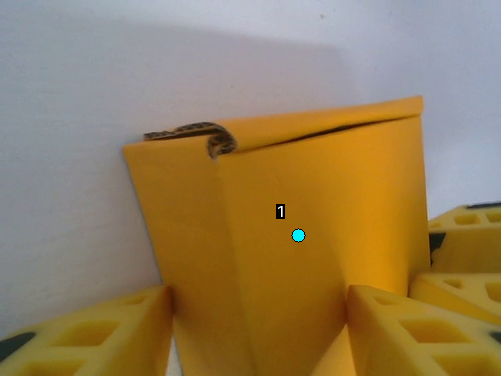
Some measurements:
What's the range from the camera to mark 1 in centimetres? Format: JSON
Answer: {"result_cm": 7.9}
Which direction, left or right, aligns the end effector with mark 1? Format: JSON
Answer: {"result": "right"}
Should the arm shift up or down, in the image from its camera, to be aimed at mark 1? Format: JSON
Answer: {"result": "up"}
